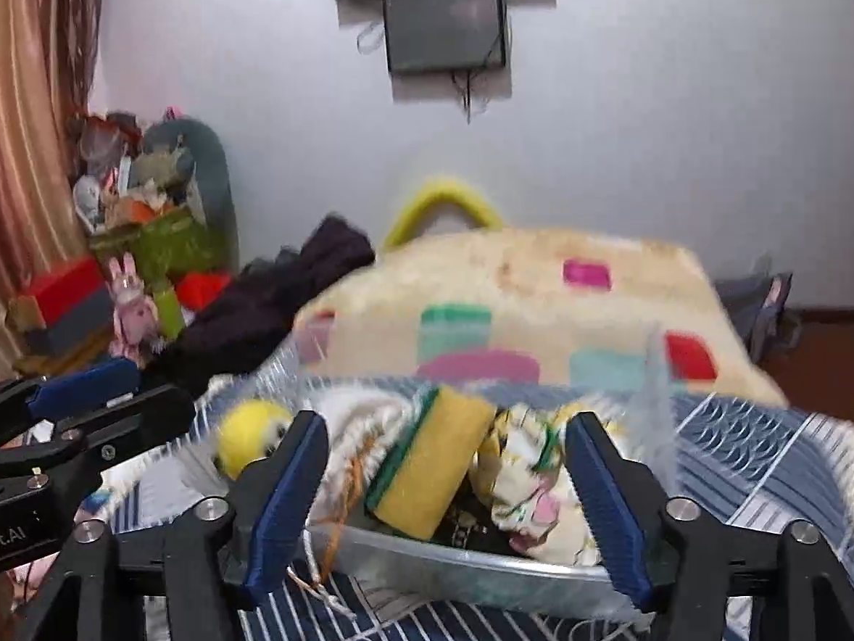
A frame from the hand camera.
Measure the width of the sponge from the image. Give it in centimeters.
Just about 3.0 centimetres.
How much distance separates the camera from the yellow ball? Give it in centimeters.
That's 20.4 centimetres.
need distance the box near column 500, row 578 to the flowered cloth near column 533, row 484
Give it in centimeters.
That's roughly 4.4 centimetres.
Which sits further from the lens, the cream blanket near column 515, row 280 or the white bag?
The cream blanket sits farther back.
